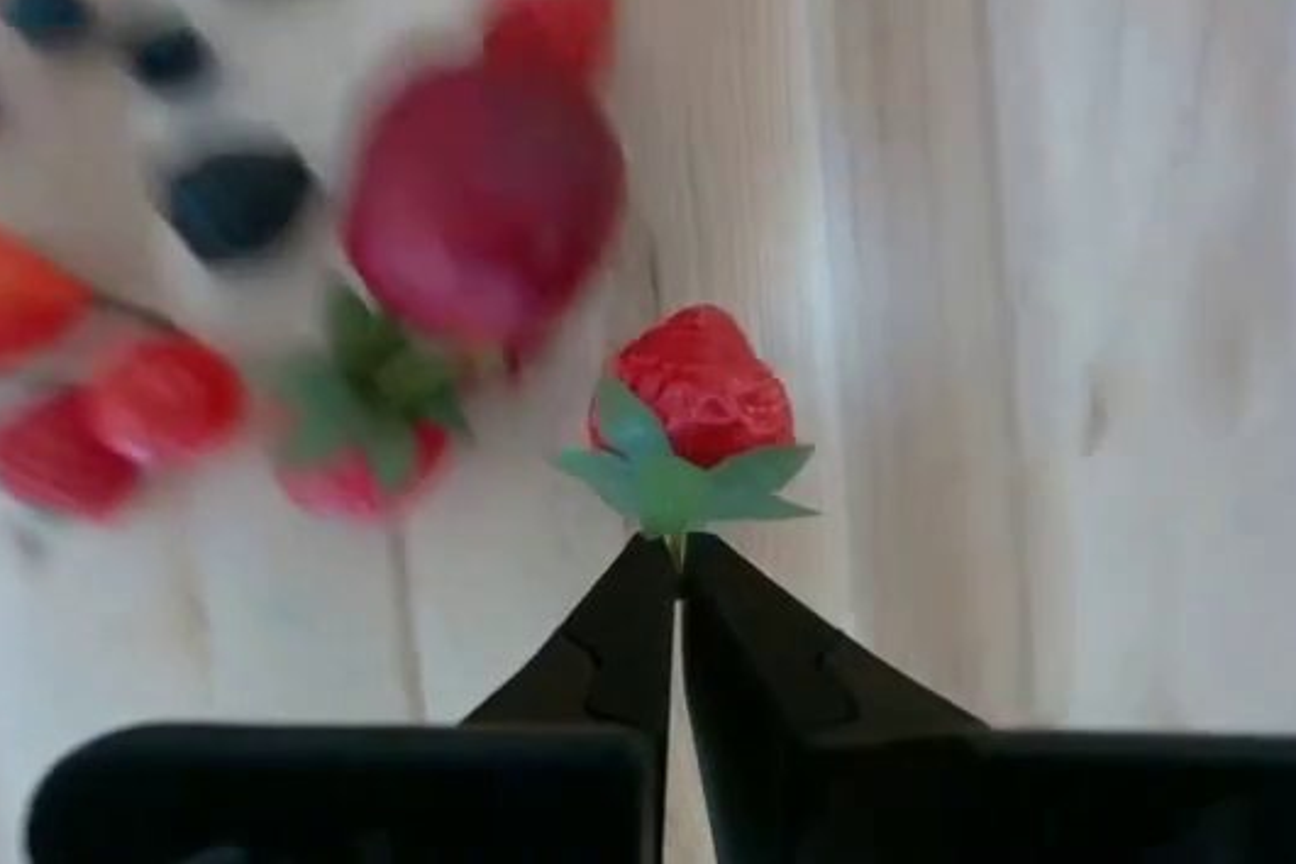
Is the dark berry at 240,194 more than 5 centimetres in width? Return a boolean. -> false
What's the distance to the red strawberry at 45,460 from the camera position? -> Close to 14.4 centimetres.
